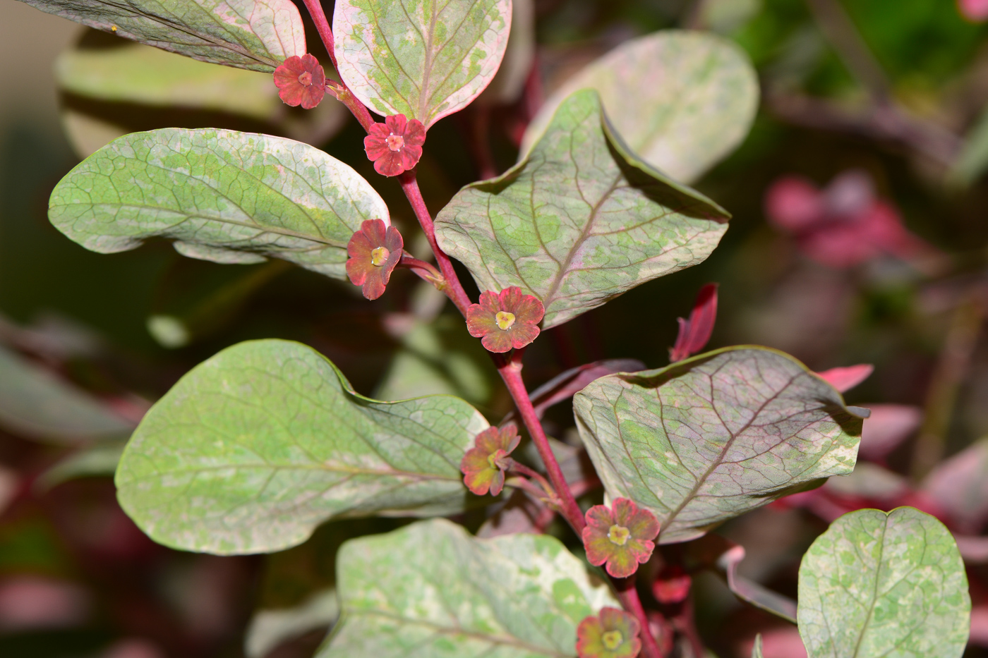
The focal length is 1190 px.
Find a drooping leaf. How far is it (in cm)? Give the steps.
Location: (286, 453)
Endpoints: (120, 467), (484, 426)
Span in the image = sqrt((484 - 120)**2 + (467 - 426)**2) = 366 px
Actual span ~ 3.3 cm
Depth = focal length * actual span / span in the image = 1190 * 3.3 / 366 = 10.7 cm
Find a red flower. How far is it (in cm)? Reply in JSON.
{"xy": [373, 256], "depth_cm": 10.0}
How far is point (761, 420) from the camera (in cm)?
9.8
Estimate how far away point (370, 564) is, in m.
0.114
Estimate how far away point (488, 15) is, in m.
0.102
